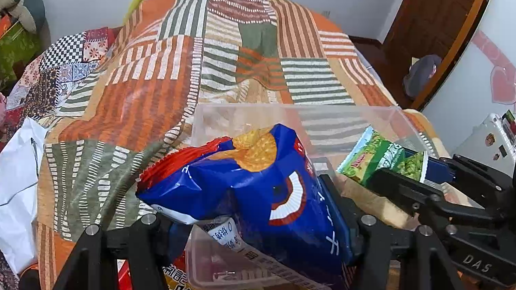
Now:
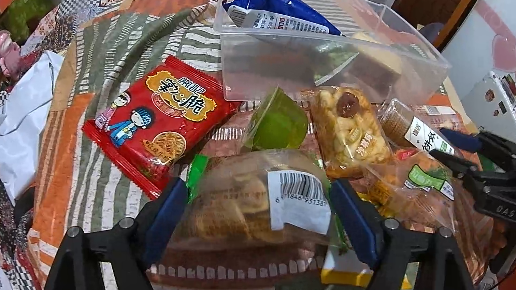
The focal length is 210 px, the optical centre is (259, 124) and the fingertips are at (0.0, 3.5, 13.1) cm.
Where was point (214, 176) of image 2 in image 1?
out of view
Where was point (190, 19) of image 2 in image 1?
[163, 150]
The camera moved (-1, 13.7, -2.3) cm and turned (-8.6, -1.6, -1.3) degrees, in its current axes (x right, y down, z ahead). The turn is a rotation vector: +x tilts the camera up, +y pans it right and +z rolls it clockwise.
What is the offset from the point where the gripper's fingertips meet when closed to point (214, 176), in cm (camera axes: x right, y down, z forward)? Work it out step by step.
Same point in image 1: out of view, so can't triangulate
Depth ≈ 11.1 cm
Right of the camera ≈ -2.5 cm
Down from the camera ≈ 2.9 cm
Offset = (right, down, depth) - fingertips = (-2.5, 2.9, 11.1) - (0.0, 3.5, 13.1) = (-2.5, -0.6, -2.0) cm
Between the fingers? maybe
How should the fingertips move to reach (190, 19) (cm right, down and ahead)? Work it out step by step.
Same point in image 1: (163, 150)
Lens distortion: too large to triangulate
Depth ≈ 24.8 cm
Right of the camera ≈ -9.4 cm
Down from the camera ≈ -14.2 cm
Offset = (right, down, depth) - fingertips = (-9.4, -14.2, 24.8) - (0.0, 3.5, 13.1) = (-9.4, -17.7, 11.7) cm
Between the fingers? no
